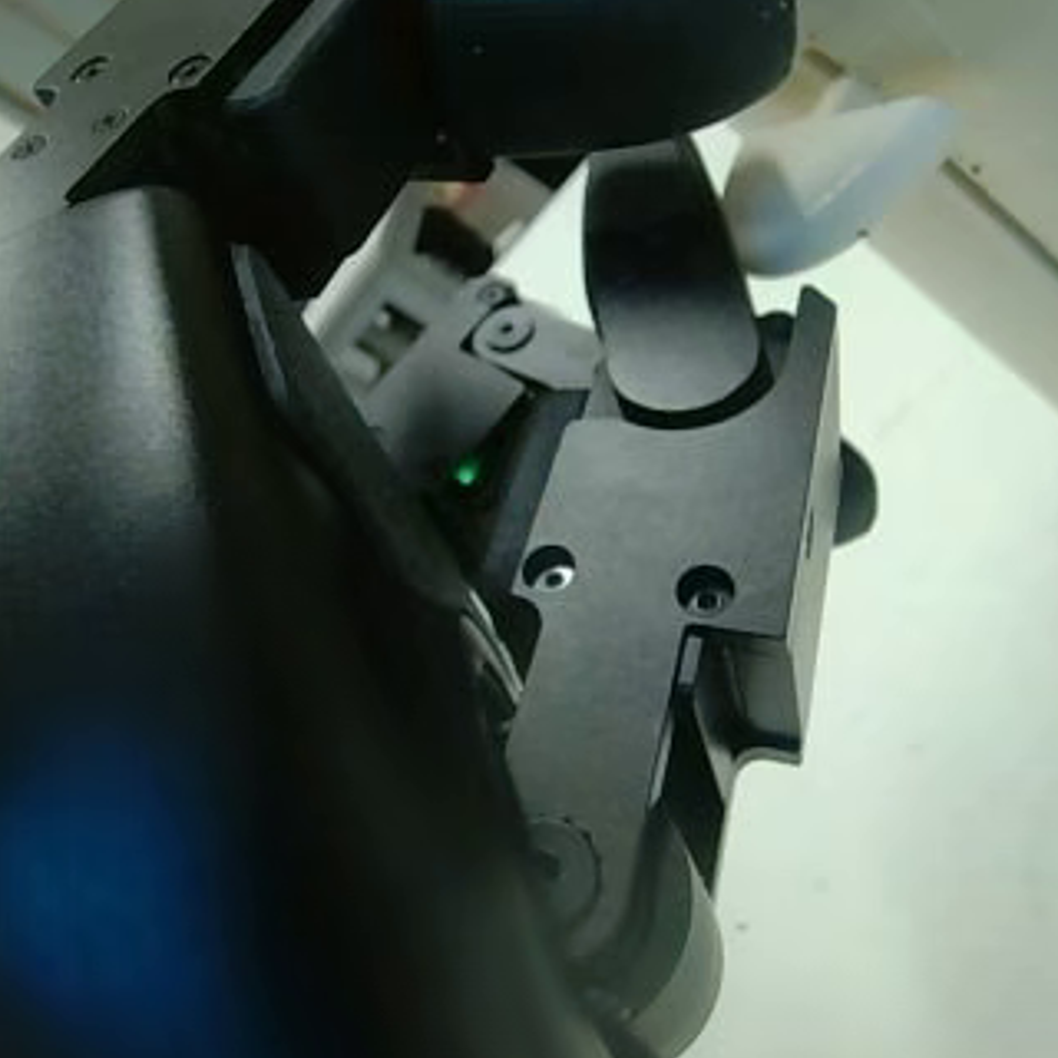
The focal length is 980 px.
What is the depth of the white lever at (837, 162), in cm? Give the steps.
Physical size ~ 1.3 cm
Opposite edges: (821, 115), (862, 237)
Apparent size = sqrt((862 - 821)**2 + (237 - 115)**2) = 129 px
Distance = focal length * physical size / apparent size = 980 * 1.3 / 129 = 9.9 cm
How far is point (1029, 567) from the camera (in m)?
0.216
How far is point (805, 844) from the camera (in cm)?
22.7
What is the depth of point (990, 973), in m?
0.178
